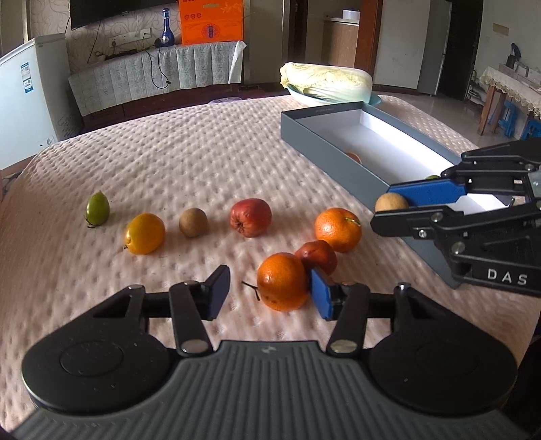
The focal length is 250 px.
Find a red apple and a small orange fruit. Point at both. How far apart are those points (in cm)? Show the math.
Red apple: pixel (250, 217), depth ≈ 20.4 cm
Small orange fruit: pixel (338, 226), depth ≈ 19.5 cm
Difference in the image plane ≈ 7.0 cm
Depth difference = 20.4 - 19.5 = 0.9 cm
Straight-line distance = √(difference in the image plane² + depth difference²) = √(7.0² + 0.9²) = 7.1 cm
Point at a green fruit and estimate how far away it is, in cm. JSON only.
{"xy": [96, 216], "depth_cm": 21.4}
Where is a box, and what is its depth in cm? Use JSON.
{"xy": [205, 20], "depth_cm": 122.4}
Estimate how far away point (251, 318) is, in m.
0.16
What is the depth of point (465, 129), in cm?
199.3
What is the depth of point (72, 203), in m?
0.24
